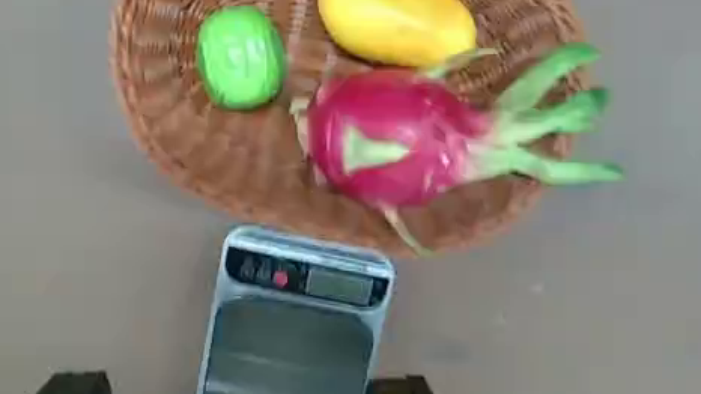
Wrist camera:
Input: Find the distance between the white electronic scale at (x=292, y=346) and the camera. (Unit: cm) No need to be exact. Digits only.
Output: 51
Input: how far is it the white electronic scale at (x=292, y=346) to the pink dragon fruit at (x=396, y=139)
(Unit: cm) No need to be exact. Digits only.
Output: 22
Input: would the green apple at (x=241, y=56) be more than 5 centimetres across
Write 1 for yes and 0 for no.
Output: 1
